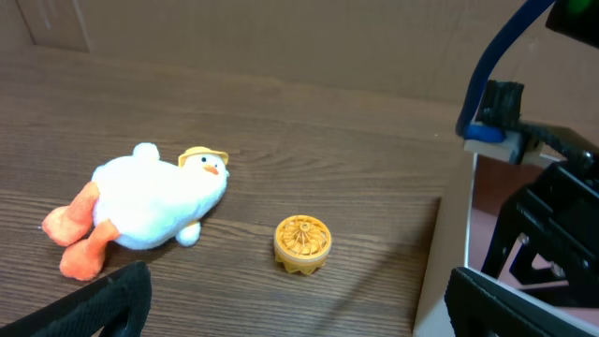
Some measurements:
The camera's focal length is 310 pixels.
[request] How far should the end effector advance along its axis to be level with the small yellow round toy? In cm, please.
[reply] 15 cm forward.
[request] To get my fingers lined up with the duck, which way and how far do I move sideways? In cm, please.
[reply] 12 cm to the left, roughly.
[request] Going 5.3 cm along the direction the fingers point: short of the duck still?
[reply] Yes
